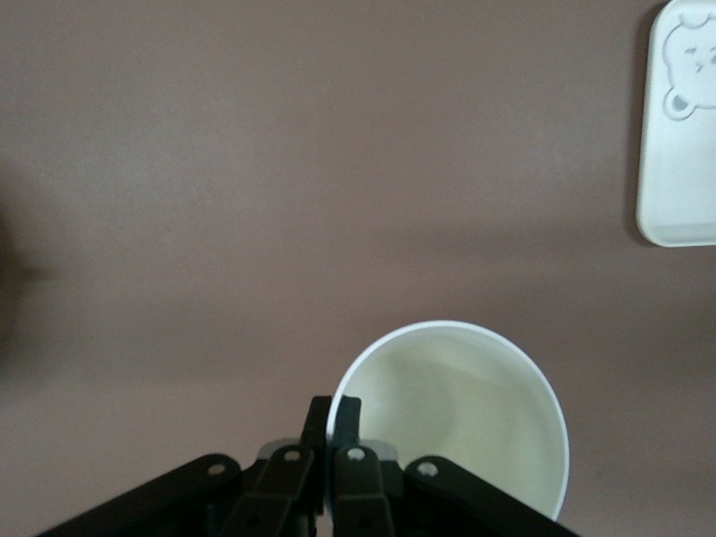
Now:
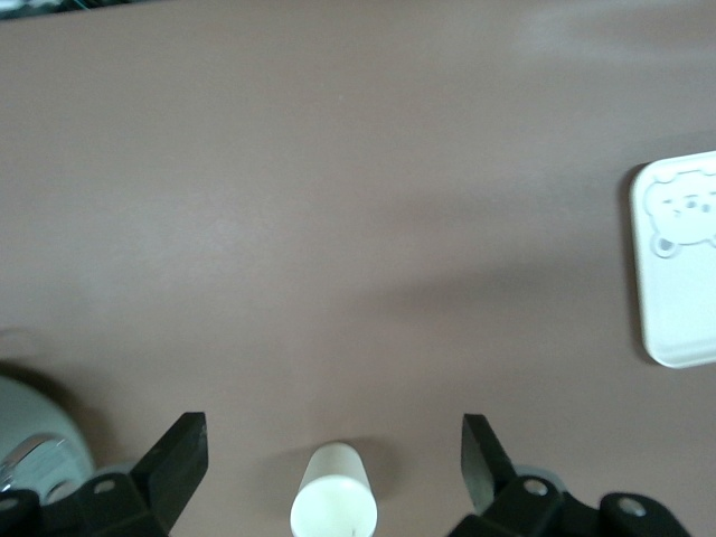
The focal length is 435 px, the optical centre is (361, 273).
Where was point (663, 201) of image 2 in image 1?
[686, 50]
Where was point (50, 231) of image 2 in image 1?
out of view
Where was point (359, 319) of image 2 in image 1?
[316, 142]
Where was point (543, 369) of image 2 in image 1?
[521, 234]
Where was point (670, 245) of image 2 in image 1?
[686, 105]
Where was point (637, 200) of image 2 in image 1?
[656, 45]
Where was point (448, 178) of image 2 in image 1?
out of view
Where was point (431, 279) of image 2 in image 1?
[405, 105]
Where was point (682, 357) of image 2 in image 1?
[678, 241]
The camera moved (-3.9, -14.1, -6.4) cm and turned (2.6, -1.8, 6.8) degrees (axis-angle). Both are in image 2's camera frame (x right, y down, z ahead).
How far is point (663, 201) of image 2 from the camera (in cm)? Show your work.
In image 1: (686, 50)
Lens distortion: small
Without the rotation = (686, 50) rotated by (-2.6, 1.8, -6.8) degrees = (672, 32)
Disparity in y = 32 − 201 = -169 px
Pixels from centre = 32 − 273 = -241 px
Depth = (focal length × move down − pixels from centre × move ahead) / disparity = (435 × (-14.1) − (-241) × (-6.4)) / (-169) = (-6133.5 − 1542.4) / (-169) = -7675.9 / (-169) = 45.4 cm
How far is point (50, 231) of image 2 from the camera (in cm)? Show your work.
In image 1: out of view, so can't triangulate
Depth ≈ 42.9 cm
